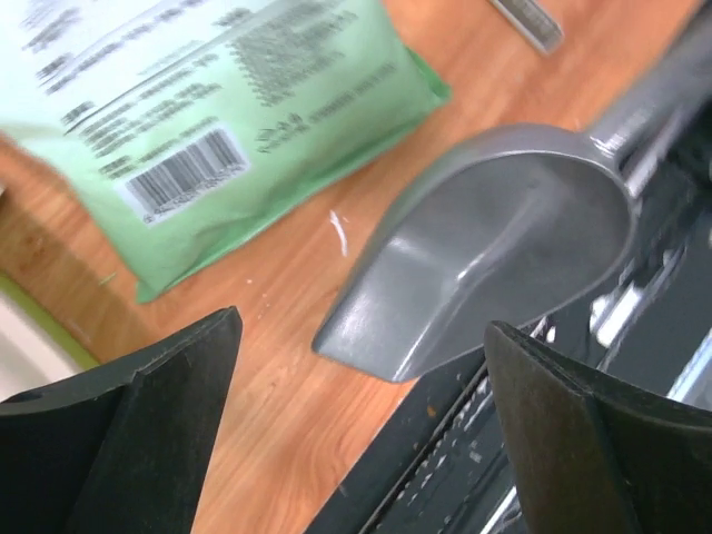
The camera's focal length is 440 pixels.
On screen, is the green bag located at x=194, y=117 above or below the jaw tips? above
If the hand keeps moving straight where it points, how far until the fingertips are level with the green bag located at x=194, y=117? 0.134 metres
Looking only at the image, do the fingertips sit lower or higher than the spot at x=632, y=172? lower
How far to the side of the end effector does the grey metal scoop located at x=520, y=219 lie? 0.061 metres right
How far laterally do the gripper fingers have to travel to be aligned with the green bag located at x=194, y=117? 0.096 metres left
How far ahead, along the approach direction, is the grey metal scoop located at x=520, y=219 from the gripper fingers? 0.043 metres
